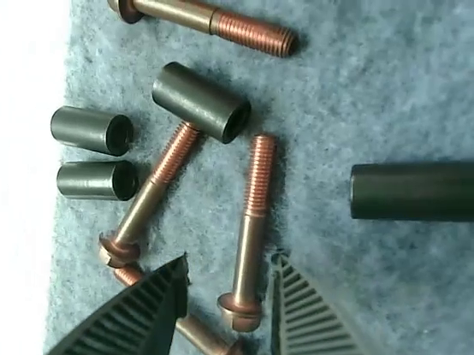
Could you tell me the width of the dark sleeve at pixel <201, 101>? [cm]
1.6 cm
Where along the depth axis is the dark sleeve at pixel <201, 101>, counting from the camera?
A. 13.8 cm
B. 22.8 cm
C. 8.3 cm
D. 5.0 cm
A. 13.8 cm
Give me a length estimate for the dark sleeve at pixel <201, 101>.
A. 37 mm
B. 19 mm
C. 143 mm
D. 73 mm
A. 37 mm
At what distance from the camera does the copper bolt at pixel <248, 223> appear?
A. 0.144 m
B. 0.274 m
A. 0.144 m
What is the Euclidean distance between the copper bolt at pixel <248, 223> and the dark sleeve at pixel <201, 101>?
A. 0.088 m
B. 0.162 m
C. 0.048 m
C. 0.048 m
